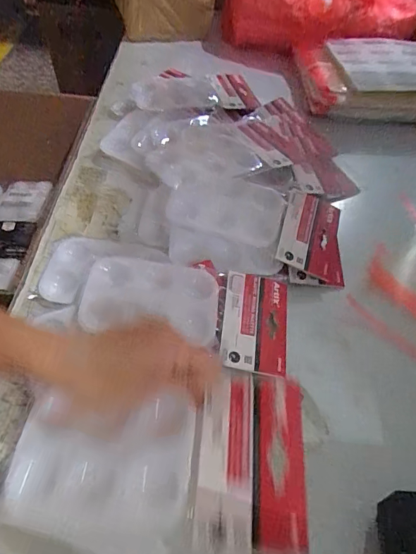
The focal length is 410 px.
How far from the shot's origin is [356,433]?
341mm

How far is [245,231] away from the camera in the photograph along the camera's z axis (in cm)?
43.3

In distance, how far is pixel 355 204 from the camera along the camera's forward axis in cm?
54.1

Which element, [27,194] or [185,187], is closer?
[185,187]

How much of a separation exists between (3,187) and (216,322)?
598 millimetres

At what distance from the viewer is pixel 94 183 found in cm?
52.1

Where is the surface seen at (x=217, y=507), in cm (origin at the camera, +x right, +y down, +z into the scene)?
(0.6, 13.6, 23.9)

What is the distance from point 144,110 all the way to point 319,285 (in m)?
0.352

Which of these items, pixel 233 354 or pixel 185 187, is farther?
pixel 185 187

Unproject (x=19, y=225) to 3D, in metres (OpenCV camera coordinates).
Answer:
(-0.330, -0.091, 0.709)

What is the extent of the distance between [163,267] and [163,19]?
63.8cm

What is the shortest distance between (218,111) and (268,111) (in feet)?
0.255

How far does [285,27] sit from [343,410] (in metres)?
0.741

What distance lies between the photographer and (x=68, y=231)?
47.0 cm

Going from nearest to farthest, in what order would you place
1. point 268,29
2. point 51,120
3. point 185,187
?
point 185,187
point 51,120
point 268,29

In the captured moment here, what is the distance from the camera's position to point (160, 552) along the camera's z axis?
276 millimetres

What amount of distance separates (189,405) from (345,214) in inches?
14.45

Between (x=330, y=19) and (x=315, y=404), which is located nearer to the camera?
(x=315, y=404)

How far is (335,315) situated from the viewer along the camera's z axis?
1.354ft

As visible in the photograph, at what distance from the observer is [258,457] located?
0.814 feet

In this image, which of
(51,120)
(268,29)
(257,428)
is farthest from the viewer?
(268,29)

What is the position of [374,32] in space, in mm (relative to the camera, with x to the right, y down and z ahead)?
(317, -465, 770)

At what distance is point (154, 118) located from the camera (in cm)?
57.2
